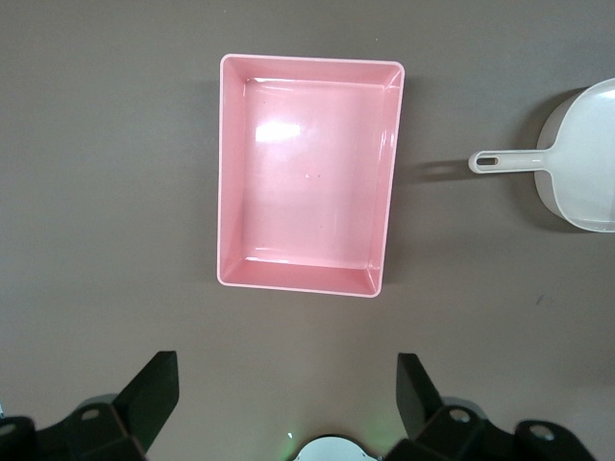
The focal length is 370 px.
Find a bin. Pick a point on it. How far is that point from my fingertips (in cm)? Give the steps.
Where the fingertips would meet: at (287, 375), depth ≈ 16.4 cm
Bin: at (307, 173), depth ≈ 60.8 cm
Ahead = object depth − fingertip depth = 60.8 − 16.4 = 44.4 cm
Right of the fingertips ≈ 0.6 cm
Down from the fingertips ≈ -16.2 cm
Straight-line distance = √(ahead² + right² + down²) = √(44.4² + 0.6² + (-16.2)²) = 47.3 cm
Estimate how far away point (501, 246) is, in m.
0.62
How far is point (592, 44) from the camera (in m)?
0.55
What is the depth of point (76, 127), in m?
0.61
